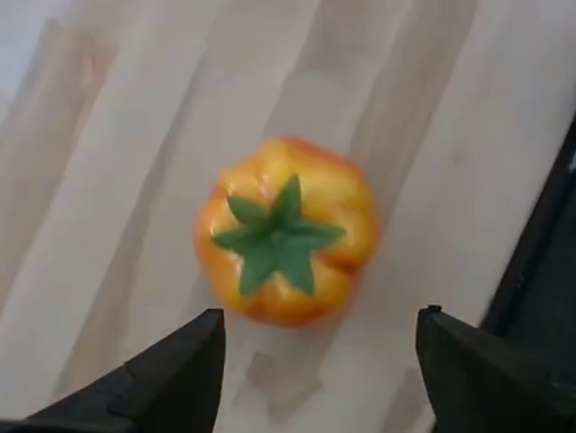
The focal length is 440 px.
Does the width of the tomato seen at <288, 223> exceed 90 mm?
no

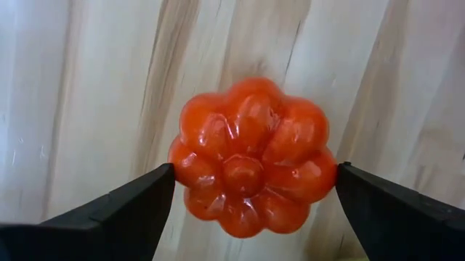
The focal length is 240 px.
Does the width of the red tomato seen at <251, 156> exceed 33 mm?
yes

